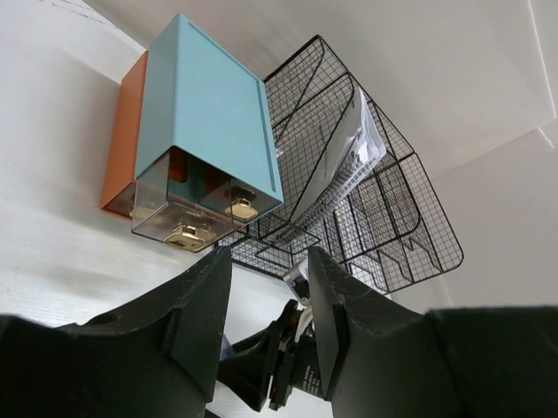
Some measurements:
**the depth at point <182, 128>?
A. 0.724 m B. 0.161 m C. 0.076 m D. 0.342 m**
D

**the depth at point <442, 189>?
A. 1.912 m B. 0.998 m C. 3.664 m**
B

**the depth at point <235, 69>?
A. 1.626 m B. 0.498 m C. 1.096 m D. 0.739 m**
B

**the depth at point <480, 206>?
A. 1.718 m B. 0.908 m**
B

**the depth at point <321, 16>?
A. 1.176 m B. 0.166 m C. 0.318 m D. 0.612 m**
D

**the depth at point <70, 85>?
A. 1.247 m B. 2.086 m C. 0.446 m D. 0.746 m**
C

